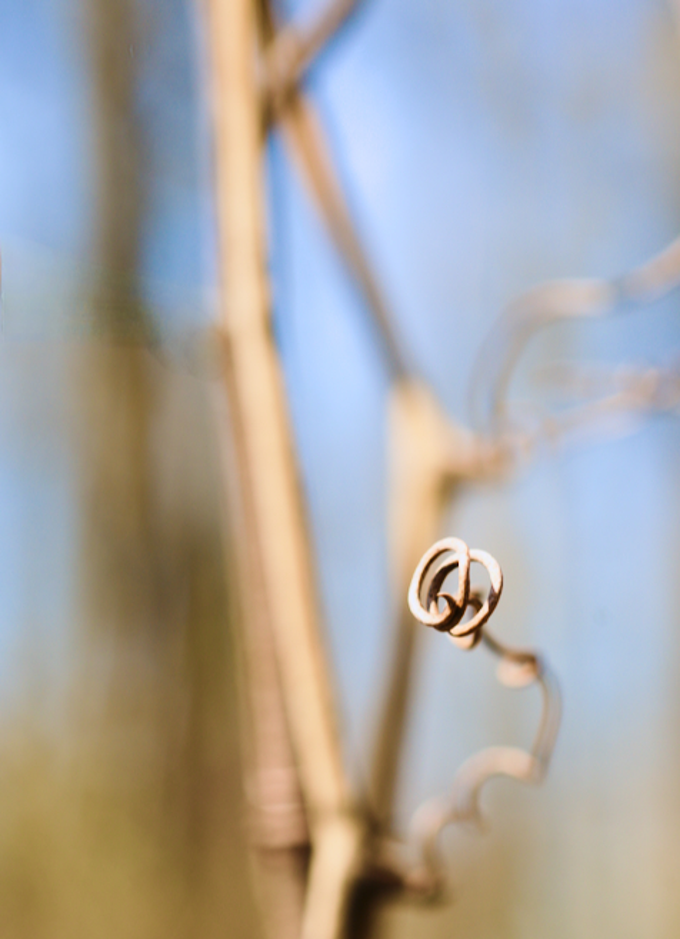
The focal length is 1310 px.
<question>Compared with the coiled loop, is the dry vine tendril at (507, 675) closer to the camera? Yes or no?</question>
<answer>no</answer>
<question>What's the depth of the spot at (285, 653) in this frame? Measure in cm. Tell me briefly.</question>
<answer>Around 15.7cm.</answer>
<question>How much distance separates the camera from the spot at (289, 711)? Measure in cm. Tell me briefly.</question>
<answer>Estimated at 15.7cm.</answer>
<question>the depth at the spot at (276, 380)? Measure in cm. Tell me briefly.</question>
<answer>About 15.7cm.</answer>
